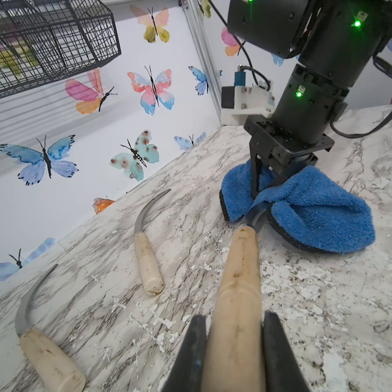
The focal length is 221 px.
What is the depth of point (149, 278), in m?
0.26
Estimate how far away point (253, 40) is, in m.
0.19
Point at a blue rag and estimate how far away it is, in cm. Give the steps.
Location: (316, 210)
Edge pixels: (225, 176), (375, 231)
Size in the image = √((375 − 225)² + (231 − 176)²) = 160 px
True size ≈ 18.9 cm
Distance = focal length × true size / size in the image = 221 × 18.9 / 160 = 26.1 cm
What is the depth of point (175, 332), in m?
0.22
